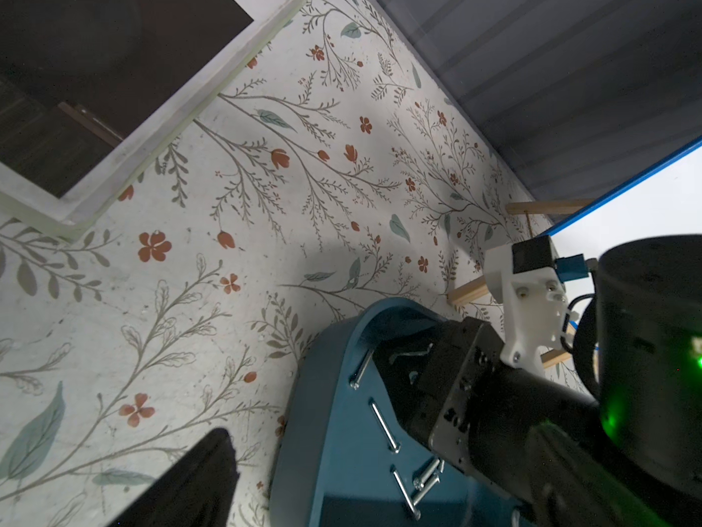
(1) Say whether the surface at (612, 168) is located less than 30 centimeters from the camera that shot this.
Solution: no
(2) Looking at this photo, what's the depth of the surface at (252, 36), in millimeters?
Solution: Around 202 millimeters.
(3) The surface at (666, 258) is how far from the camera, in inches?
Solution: Depth: 4.0 inches.
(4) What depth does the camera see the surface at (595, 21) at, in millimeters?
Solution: About 346 millimeters.
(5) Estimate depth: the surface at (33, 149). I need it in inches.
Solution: Looks like 5.3 inches.
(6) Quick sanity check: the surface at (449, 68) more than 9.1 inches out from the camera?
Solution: yes
